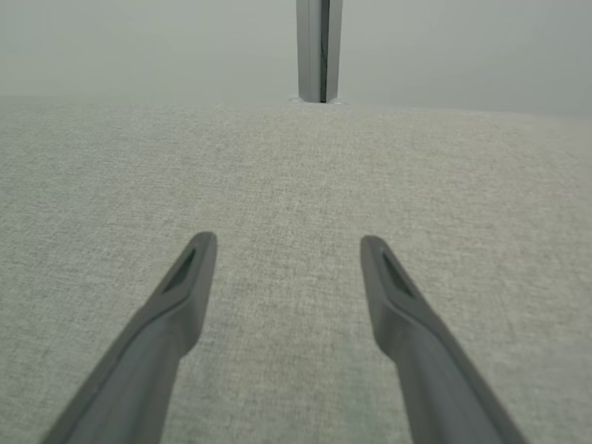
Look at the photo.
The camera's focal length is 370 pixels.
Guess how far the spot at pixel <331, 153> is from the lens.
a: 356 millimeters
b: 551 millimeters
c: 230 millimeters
c
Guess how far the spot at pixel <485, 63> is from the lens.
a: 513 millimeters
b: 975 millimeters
a
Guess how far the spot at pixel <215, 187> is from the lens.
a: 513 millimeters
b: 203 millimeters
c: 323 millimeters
b
